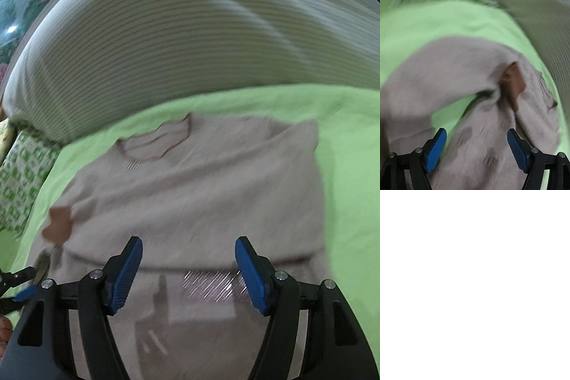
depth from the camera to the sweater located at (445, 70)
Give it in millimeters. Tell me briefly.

Looks like 132 mm.

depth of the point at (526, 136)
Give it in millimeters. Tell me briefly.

Looks like 179 mm.

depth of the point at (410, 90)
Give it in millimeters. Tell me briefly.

Looks like 107 mm.

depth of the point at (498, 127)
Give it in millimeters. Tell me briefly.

Looks like 154 mm.

